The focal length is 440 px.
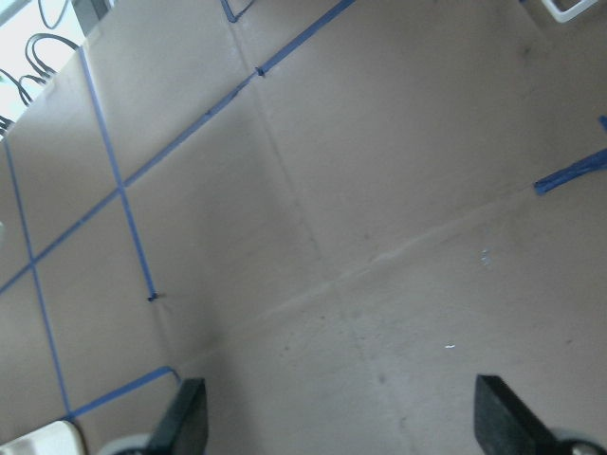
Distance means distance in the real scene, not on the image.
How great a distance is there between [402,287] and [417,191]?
0.08 metres

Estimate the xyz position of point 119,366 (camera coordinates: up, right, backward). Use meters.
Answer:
(-0.186, -0.247, -0.574)

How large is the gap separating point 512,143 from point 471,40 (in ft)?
0.30

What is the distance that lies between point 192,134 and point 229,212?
112 millimetres

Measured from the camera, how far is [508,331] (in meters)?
0.34

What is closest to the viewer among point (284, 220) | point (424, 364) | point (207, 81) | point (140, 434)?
point (424, 364)

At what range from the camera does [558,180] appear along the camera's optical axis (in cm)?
32.4

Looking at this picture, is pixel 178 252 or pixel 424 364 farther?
pixel 178 252

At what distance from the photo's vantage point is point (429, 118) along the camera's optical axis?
1.229ft

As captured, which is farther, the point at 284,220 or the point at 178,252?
the point at 178,252

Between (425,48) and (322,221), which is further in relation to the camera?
(322,221)

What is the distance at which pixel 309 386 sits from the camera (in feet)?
1.40

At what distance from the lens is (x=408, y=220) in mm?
381

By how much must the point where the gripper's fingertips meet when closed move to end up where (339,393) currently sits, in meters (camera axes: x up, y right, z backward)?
(-0.098, 0.017, -0.250)

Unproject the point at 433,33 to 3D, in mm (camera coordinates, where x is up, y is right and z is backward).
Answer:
(164, 107, -375)

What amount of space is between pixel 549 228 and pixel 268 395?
306 mm

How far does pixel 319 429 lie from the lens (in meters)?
0.42

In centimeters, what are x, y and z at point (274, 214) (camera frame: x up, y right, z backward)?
(1.0, -3.5, -45.2)

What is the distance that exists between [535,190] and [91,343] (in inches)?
22.80

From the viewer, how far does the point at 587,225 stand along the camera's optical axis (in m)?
0.31

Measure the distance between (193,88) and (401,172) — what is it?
0.28 meters

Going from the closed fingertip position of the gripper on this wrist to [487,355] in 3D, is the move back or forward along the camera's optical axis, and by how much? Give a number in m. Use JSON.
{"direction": "forward", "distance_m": 0.186}

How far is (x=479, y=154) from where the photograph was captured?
35.3 cm

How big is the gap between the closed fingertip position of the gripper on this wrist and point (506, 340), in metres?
0.23

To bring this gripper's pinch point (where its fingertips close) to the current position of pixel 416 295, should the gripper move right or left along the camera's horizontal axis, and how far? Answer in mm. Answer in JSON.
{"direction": "right", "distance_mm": 82}

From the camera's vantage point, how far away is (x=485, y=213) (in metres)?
0.35

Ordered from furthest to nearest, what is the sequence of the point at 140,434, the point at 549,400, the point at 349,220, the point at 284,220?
the point at 140,434 > the point at 284,220 > the point at 349,220 > the point at 549,400
